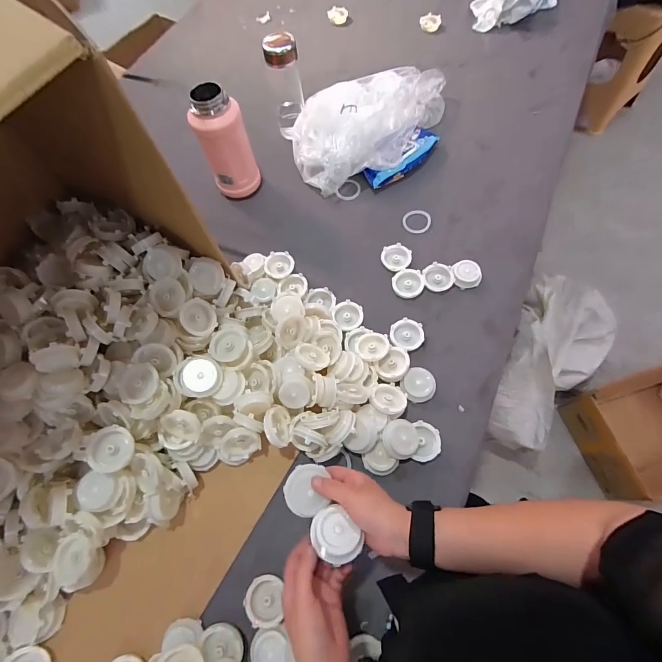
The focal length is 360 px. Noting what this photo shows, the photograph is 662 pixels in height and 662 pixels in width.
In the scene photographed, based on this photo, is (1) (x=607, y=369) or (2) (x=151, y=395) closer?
(2) (x=151, y=395)

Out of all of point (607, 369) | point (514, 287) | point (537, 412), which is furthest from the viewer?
point (607, 369)

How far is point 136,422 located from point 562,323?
4.071 feet

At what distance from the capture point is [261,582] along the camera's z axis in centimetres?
50.8

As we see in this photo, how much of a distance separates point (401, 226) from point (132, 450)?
63.5 centimetres

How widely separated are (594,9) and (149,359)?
4.927 feet

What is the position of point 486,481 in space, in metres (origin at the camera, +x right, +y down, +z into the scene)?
(0.510, 0.494, 1.183)

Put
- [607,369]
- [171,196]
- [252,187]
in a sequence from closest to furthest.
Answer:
[171,196]
[252,187]
[607,369]

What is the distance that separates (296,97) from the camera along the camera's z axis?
85.6cm

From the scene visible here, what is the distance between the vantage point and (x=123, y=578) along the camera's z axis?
543mm

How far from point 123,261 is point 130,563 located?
1.511 feet

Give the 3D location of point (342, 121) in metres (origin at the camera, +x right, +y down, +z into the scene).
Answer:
(0.026, -0.463, 0.796)

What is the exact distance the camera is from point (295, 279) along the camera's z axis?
0.701 m

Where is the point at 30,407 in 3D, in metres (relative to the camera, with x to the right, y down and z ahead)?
(-0.426, 0.109, 0.510)

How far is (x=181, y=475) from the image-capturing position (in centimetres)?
54.3

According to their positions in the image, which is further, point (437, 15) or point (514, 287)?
point (437, 15)

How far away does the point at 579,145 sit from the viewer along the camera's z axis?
1.840m

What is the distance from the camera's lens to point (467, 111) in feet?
2.948

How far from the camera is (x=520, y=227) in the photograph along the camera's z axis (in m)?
0.721

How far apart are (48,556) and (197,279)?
0.429m

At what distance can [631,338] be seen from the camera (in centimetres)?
147.6

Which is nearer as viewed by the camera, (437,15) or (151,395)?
(151,395)

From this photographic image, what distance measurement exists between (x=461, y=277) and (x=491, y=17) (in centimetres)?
88.0
